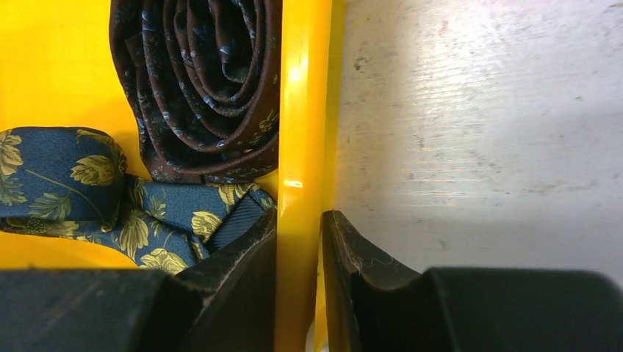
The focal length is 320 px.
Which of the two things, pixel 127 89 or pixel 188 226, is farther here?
pixel 188 226

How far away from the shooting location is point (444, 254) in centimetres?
13.7

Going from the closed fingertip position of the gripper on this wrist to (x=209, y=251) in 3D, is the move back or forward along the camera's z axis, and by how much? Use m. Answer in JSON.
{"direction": "forward", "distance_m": 0.034}

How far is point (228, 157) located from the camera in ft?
0.481

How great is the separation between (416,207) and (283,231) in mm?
63

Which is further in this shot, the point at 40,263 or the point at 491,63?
the point at 40,263

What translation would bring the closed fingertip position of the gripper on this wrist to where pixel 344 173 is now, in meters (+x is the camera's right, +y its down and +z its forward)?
(0.020, -0.019, 0.006)

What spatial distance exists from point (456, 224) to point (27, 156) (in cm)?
22.4

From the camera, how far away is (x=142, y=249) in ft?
0.649

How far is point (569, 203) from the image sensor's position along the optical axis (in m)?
0.113

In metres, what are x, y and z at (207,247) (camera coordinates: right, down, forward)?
(-0.059, 0.042, 0.184)

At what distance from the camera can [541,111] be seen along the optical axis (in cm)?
11.3

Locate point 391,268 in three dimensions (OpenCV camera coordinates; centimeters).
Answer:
(2.0, 2.3, 7.8)

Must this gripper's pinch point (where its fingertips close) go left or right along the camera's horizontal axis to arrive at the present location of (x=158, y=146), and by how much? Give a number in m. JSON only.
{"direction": "left", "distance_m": 0.072}

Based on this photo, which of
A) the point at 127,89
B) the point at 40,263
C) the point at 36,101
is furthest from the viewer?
the point at 40,263

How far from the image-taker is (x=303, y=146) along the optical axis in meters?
0.106

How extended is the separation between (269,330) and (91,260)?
0.731ft

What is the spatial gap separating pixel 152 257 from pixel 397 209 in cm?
14.9

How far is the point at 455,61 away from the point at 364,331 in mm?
109

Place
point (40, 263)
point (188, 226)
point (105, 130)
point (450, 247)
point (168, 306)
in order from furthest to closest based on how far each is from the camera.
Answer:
1. point (40, 263)
2. point (105, 130)
3. point (188, 226)
4. point (450, 247)
5. point (168, 306)

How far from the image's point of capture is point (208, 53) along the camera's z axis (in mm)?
130

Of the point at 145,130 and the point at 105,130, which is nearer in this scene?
the point at 145,130

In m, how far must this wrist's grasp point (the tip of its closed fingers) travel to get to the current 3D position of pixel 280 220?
0.038

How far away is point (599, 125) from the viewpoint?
10.6cm

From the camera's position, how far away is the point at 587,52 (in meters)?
0.104

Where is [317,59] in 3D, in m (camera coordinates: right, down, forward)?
(0.002, -0.037, 0.100)

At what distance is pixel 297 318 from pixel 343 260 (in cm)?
4.4
